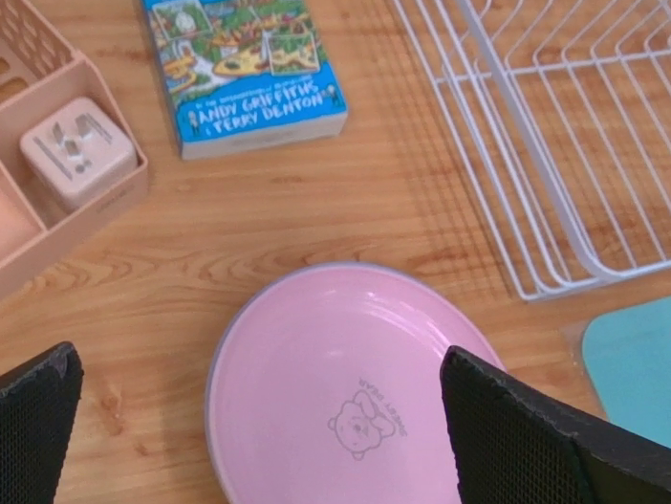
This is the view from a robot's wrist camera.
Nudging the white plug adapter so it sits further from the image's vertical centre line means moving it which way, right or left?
left
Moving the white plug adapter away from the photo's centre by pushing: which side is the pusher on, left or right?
right
